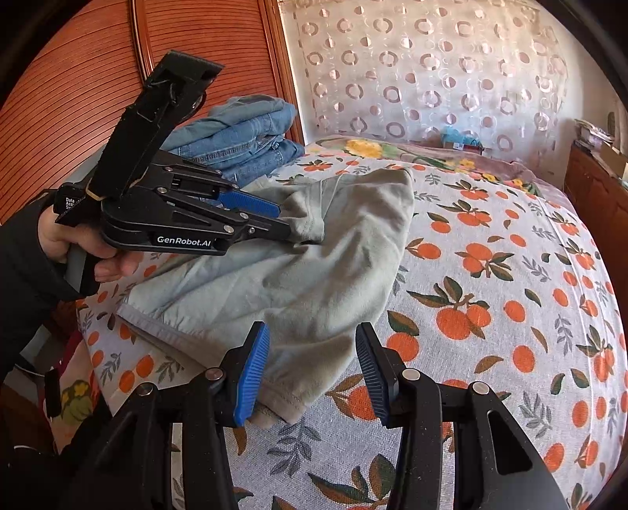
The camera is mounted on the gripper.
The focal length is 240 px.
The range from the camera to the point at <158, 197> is 0.121 m.
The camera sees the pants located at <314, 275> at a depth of 0.179 m.
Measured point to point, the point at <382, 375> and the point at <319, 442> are 0.067 m apart.
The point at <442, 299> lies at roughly 0.161 m from the camera.
